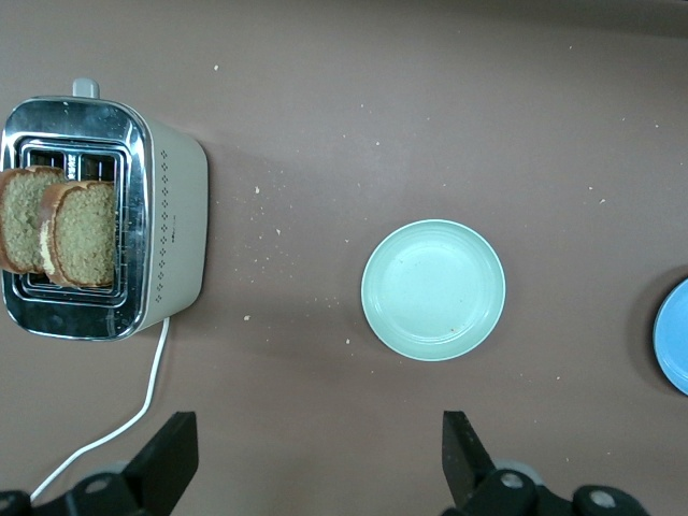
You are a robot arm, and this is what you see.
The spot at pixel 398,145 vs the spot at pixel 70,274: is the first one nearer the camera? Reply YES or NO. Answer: NO.
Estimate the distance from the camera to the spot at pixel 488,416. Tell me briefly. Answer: 61.2 centimetres, roughly.
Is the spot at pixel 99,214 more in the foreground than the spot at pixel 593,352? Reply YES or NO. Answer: YES.
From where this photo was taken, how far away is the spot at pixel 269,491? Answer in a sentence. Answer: The spot at pixel 269,491 sits about 63.5 centimetres away.
